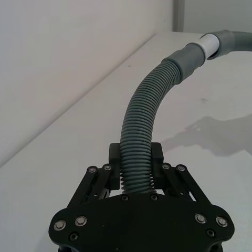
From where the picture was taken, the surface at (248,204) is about 281 mm away.
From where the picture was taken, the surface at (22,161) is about 361 mm away.
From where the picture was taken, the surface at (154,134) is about 402 mm away.
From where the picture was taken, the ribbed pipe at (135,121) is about 160 mm away.
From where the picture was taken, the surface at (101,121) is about 437 mm away.
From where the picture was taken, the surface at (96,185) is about 135 mm away.
